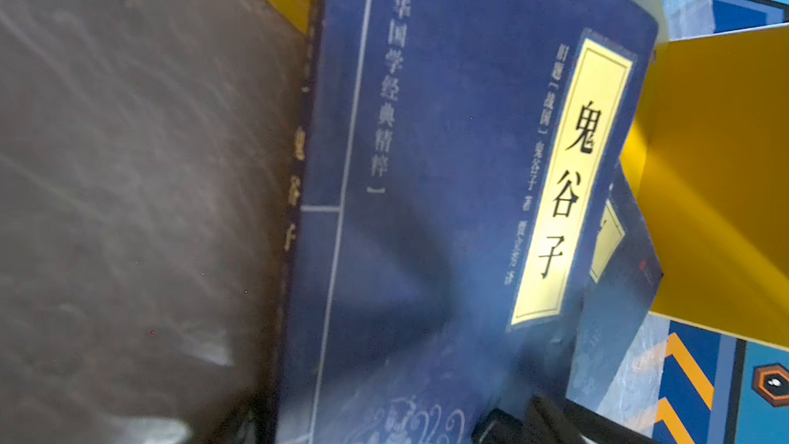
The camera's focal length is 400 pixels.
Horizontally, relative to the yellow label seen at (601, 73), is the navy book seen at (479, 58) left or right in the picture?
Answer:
left
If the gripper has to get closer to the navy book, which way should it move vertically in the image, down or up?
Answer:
up
